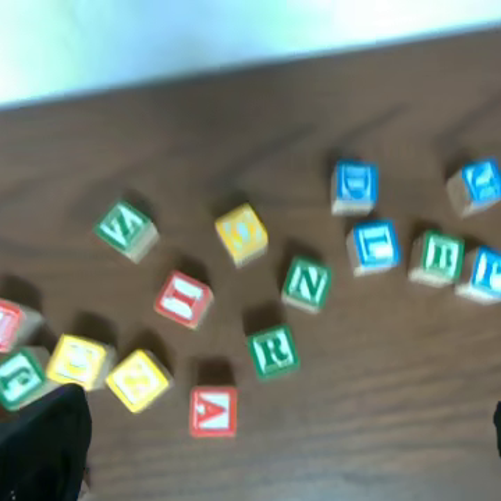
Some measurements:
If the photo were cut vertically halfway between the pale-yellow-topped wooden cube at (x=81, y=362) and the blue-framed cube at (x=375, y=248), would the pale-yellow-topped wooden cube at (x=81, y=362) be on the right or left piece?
left

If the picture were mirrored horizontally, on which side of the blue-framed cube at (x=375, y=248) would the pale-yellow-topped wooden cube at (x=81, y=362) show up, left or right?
right

